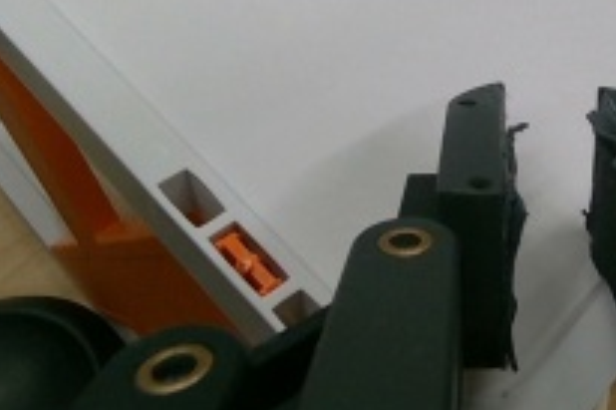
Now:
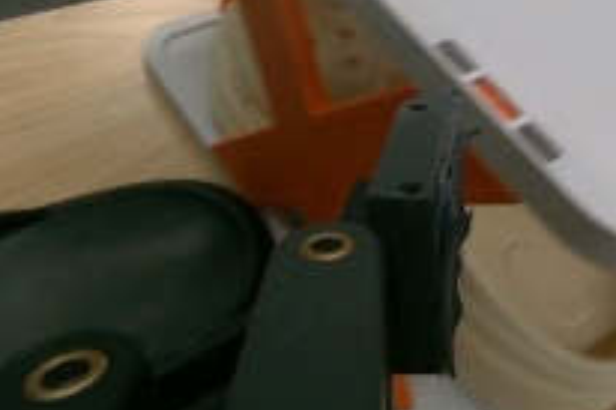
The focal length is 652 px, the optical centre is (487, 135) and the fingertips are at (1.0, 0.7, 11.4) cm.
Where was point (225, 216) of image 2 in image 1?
[60, 340]
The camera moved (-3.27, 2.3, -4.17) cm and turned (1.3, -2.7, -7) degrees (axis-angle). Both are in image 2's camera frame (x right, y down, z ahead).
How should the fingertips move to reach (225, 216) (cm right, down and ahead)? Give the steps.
Same point in image 1: (60, 340)
Lens distortion: small
Corrected for the turn = (60, 340) rotated by (-1.3, 2.7, 7) degrees = (78, 299)
Parallax in x = 78 - 225 = -147 px
Pixels from centre = 78 - 487 = -409 px
Depth = (focal length * move right - pixels from centre * move ahead) / parallax = (652 * (-3.27) - (-409) * (-4.17)) / (-147) = (-2132.04 - 1705.53) / (-147) = -3837.57 / (-147) = 26.1 cm
Right of the camera = (x - centre x) * depth / focal length = (225 - 487) * 26.1 / 652 = -10.5 cm
Down from the camera = (y - centre y) * depth / focal length = (216 - 135) * 26.1 / 652 = 3.2 cm
Offset = (right, down, depth) - fingertips = (-10.5, 3.2, 26.1) - (1.0, 0.7, 11.4) = (-11.5, 2.5, 14.7) cm
Between the fingers? no
